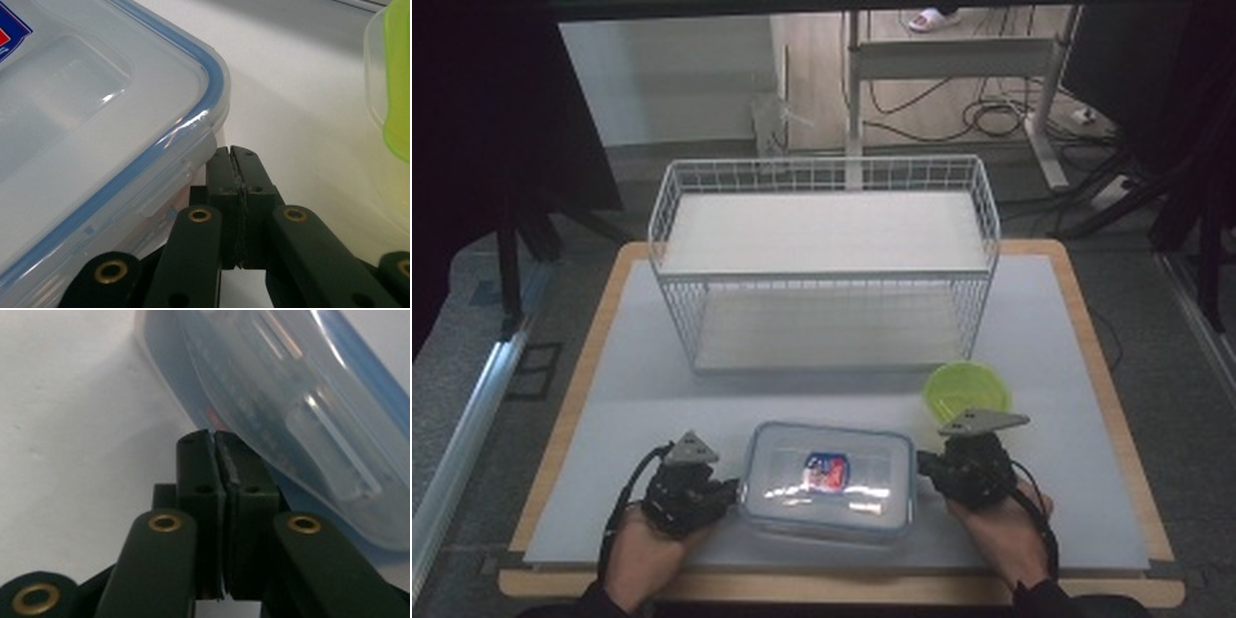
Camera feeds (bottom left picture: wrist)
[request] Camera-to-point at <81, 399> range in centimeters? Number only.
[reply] 12
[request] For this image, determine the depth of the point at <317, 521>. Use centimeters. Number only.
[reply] 8
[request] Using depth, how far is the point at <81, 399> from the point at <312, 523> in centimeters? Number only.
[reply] 8
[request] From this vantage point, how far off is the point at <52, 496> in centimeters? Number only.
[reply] 11
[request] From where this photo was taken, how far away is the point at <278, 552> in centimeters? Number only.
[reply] 7
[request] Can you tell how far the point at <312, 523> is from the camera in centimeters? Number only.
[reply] 8
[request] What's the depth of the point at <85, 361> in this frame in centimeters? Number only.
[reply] 13
